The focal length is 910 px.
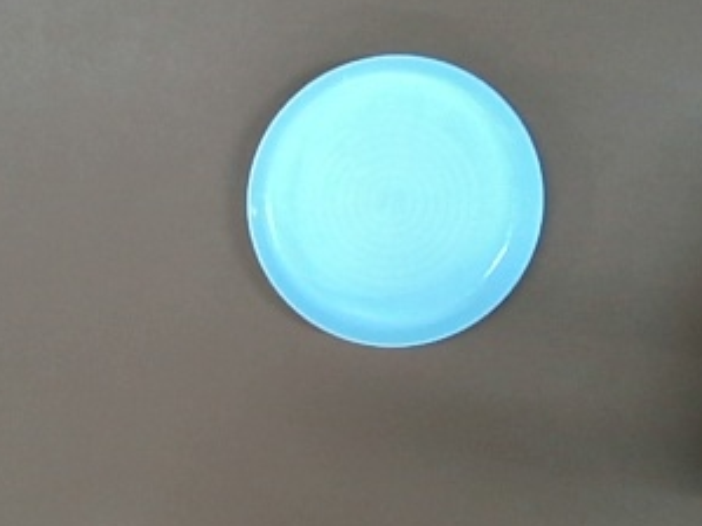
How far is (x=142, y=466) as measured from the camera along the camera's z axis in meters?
0.621

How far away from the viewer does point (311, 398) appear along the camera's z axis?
0.620 m

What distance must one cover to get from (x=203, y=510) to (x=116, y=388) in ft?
0.344

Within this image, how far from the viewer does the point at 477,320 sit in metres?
0.604

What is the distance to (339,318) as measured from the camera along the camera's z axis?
60.3cm

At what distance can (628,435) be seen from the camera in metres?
0.635

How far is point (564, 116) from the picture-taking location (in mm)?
603

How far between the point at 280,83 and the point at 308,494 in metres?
0.279

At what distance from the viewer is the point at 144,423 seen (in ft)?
2.023

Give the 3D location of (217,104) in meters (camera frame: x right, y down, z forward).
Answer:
(-0.088, -0.104, 0.589)

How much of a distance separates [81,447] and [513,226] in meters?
0.327

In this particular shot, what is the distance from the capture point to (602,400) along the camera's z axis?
63.0cm

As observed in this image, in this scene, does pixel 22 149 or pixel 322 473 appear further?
pixel 322 473

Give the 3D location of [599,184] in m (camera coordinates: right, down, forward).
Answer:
(0.156, -0.051, 0.610)

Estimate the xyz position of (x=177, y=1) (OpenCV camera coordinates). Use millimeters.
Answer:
(-113, -170, 578)

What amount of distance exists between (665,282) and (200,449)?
32.6 centimetres

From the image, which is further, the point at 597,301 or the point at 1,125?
the point at 597,301

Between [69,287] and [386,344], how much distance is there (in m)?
0.216

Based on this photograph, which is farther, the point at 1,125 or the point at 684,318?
the point at 684,318

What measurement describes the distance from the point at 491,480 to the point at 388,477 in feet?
0.226

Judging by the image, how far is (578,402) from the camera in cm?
63.0
